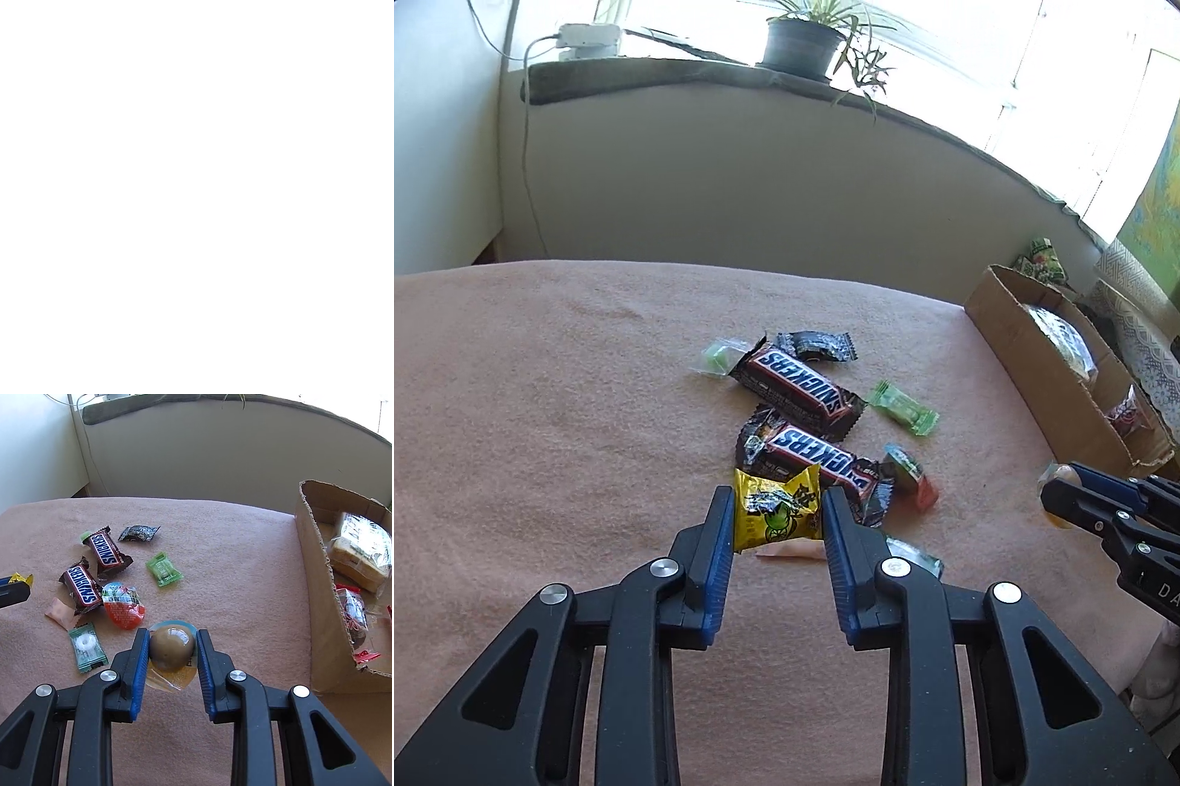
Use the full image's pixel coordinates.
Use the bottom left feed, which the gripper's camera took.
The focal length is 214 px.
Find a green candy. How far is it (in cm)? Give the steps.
Pixel: (163, 570)
Opposite edges: (153, 576), (173, 564)
Apparent span = √((173 − 153)² + (576 − 564)²) = 23 px
Actual span ≈ 2.3 cm
Distance = focal length × actual span ÷ apparent span = 214 × 2.3 ÷ 23 = 21.4 cm
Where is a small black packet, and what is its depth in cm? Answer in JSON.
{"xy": [138, 532], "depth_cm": 25.5}
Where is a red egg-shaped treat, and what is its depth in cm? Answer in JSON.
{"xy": [124, 606], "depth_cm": 17.9}
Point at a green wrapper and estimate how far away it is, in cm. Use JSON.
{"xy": [86, 648], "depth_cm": 16.6}
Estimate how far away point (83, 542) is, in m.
0.254
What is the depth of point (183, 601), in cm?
19.4
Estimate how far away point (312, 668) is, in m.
0.129
